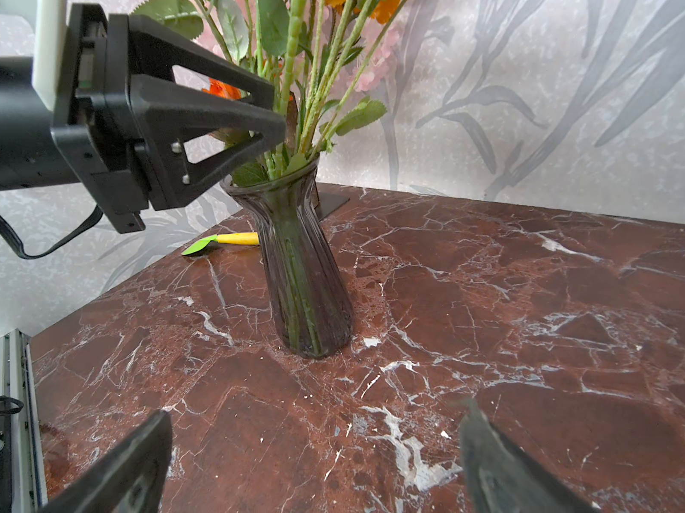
### Is the vase located at (299, 266) still farther away than 0.25 m along the line the tool tip is pointing?
No.

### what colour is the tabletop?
it's reddish brown with white veins.

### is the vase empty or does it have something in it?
has flowers in it

### Camera view: the vase located at (299, 266) left or right of the gripper?
left

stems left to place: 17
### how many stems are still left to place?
there are 17 stems left to place.

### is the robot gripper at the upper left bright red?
no, it's black

